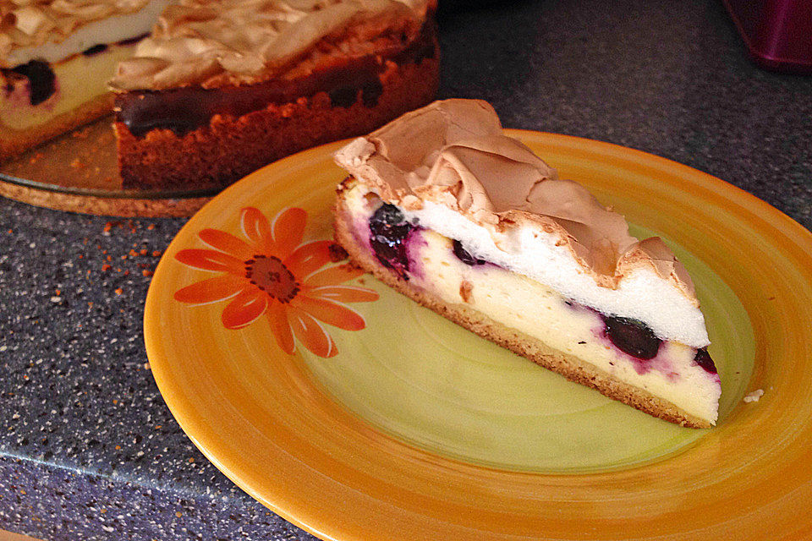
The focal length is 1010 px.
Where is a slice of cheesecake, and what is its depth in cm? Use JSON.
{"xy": [524, 259], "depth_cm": 26.9}
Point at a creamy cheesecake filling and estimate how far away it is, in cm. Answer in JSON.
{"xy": [534, 310], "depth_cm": 27.7}
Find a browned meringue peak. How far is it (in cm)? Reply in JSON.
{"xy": [498, 186], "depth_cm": 26.7}
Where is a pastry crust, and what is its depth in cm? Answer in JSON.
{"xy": [507, 333], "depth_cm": 28.4}
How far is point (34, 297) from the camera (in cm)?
29.9
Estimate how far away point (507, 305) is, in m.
0.281
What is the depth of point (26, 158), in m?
0.365
